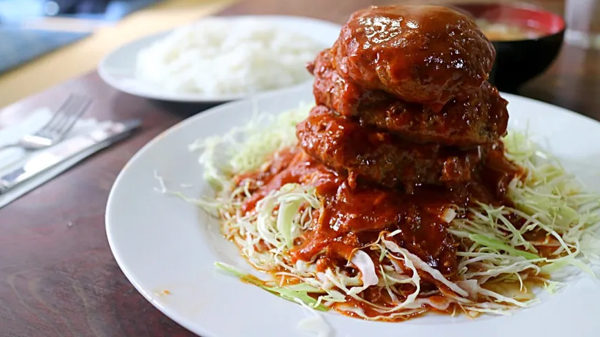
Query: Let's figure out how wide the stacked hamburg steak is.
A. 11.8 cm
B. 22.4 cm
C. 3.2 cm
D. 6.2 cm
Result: A.
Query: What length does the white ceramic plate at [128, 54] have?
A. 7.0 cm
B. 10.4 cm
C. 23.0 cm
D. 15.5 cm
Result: C.
